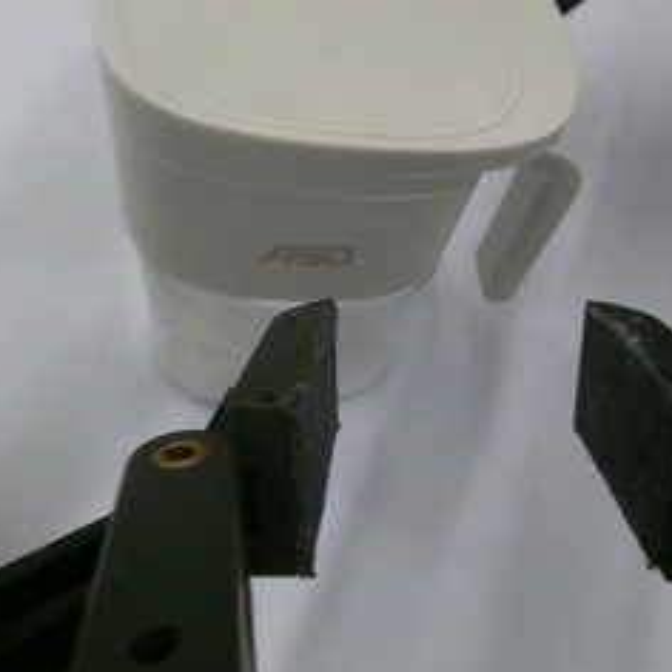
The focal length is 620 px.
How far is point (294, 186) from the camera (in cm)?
10.8
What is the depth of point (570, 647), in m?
0.182
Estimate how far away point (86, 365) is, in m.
0.184
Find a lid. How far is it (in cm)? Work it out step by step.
Pixel: (434, 81)
Opposite edges: (121, 85), (576, 85)
Size in pixels = 576 − 121 = 455 px
Actual size ≈ 8.1 cm
Depth = focal length × actual size ÷ size in pixels = 620 × 8.1 ÷ 455 = 11.0 cm
